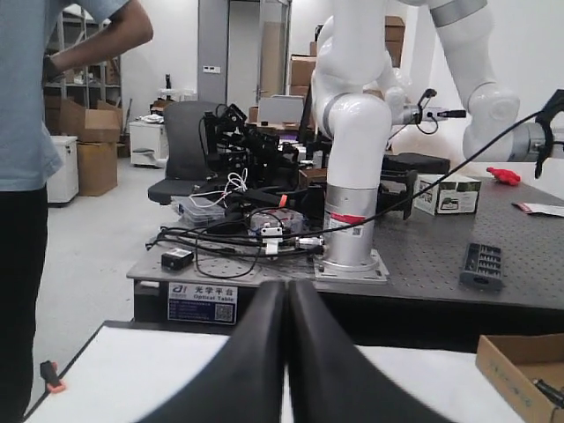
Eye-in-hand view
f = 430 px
Looking at this photo, what's the depth of the point at (449, 97)? -> Roughly 2738 millimetres.
Looking at this photo, what's the depth of the point at (543, 234)? -> Roughly 1075 millimetres.
Looking at this photo, what's the depth of the point at (135, 282)? -> Roughly 734 millimetres.
Looking at this photo, what's the depth of the point at (15, 172)? -> Roughly 766 millimetres.
Looking at this photo, what's the depth of the point at (188, 244)? -> Roughly 836 millimetres.
Looking at this photo, what's the depth of the point at (306, 107)? -> Roughly 2315 millimetres.
What's the as-the-crow-flies distance from the point at (508, 277) to the point at (135, 282)? -> Roughly 665 millimetres.
What is the depth value of the point at (508, 277)? -> Roughly 805 millimetres.
